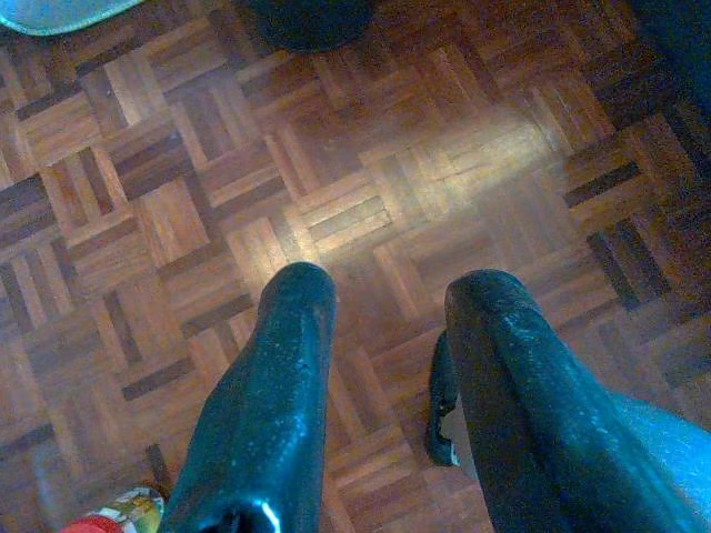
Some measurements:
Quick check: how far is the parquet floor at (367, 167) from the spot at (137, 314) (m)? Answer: 0.436 meters or so.
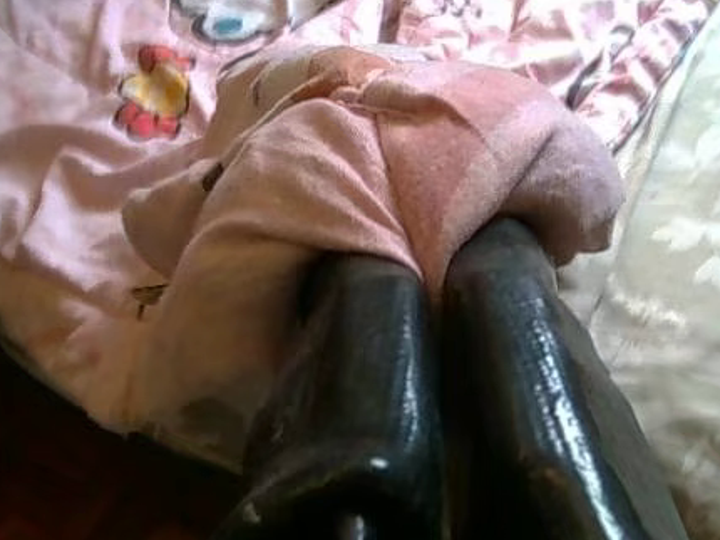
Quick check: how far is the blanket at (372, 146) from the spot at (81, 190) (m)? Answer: 0.483 meters or so.
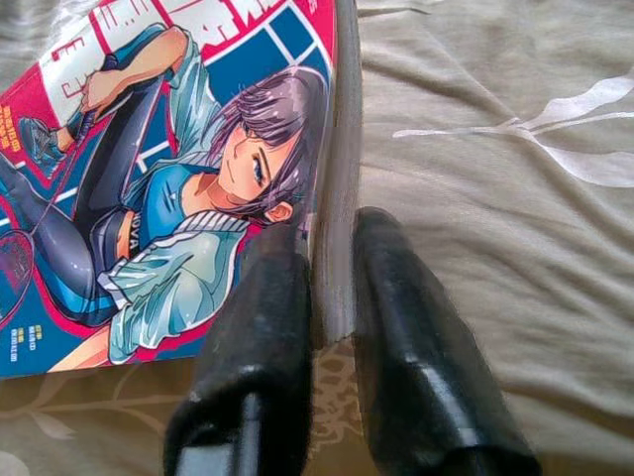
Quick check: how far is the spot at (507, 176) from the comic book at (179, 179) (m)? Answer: 0.151 meters or so.
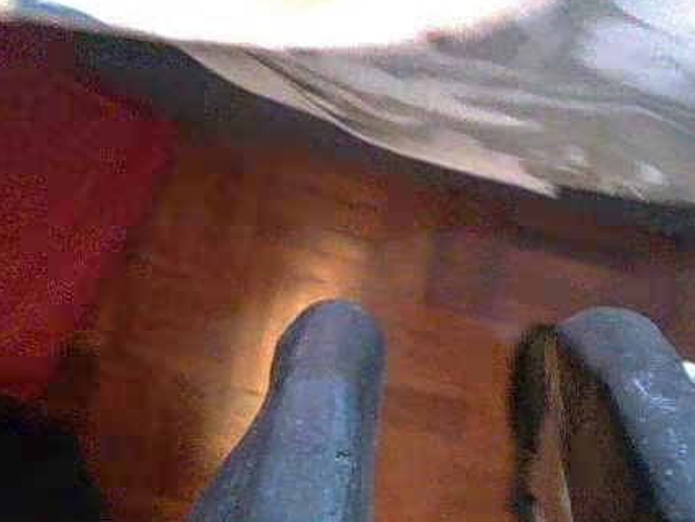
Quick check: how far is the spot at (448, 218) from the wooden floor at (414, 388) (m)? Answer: 0.169 meters or so.
